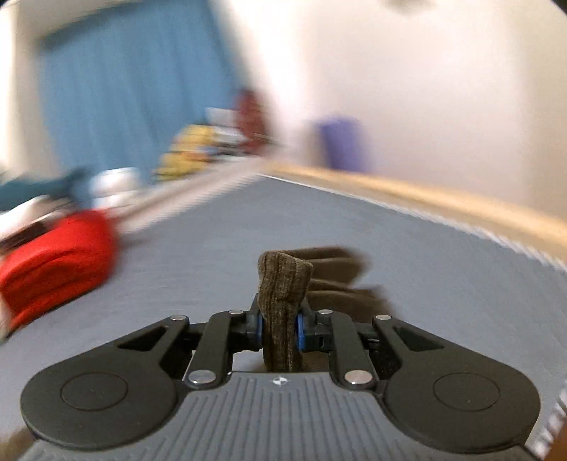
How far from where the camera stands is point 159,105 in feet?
5.48

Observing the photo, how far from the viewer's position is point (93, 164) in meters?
1.57

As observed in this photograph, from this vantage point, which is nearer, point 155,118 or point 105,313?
point 105,313

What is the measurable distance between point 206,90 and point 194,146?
0.73 m

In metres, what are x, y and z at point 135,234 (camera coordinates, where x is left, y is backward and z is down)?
(0.755, -1.192, -0.025)

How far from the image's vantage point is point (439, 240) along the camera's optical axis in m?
0.43

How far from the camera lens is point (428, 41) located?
1.912ft

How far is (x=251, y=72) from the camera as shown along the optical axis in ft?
4.15

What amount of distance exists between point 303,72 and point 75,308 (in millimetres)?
1509

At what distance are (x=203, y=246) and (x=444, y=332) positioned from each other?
0.68 metres

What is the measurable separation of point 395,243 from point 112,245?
3.647 feet

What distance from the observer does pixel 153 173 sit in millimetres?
1757

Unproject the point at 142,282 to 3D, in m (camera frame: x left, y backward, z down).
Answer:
(0.414, -0.682, 0.127)

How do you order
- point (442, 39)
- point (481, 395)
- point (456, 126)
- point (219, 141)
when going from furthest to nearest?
point (219, 141) > point (456, 126) > point (442, 39) > point (481, 395)

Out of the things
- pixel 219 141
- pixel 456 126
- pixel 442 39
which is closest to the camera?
pixel 442 39

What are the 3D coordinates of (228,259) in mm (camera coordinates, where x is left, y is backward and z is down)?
(136, -638, 49)

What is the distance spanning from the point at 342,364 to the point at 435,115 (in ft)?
3.17

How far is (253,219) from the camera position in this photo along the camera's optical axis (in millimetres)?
838

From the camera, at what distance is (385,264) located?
1.396 ft

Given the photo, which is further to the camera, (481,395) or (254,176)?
(254,176)

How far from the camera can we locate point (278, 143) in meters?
1.45

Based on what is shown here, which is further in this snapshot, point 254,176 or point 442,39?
point 254,176

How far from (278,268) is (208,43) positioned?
231.4cm
